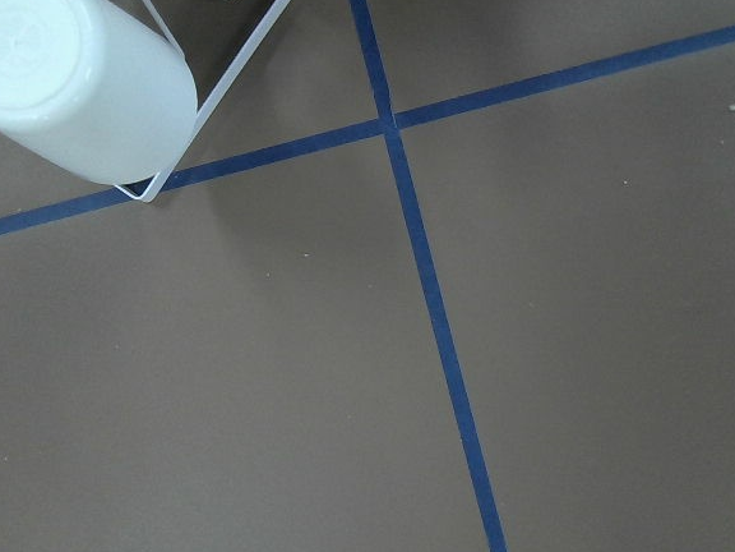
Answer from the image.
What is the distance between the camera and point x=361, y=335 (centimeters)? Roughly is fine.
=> Depth: 36 cm.
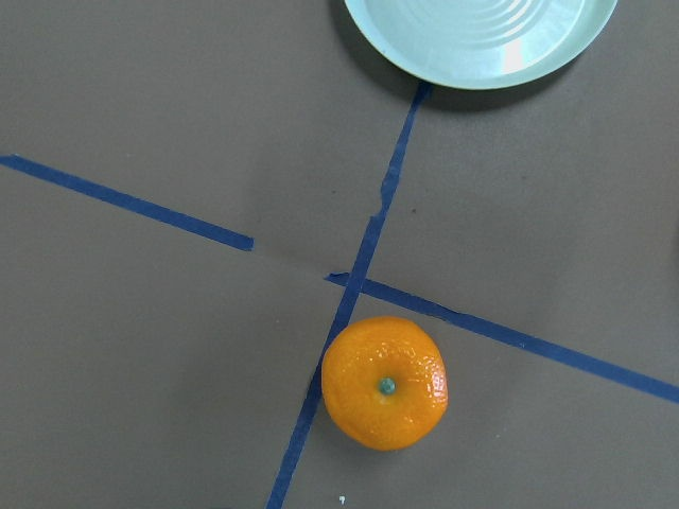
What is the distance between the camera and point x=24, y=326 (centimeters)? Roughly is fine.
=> Depth: 30 cm.
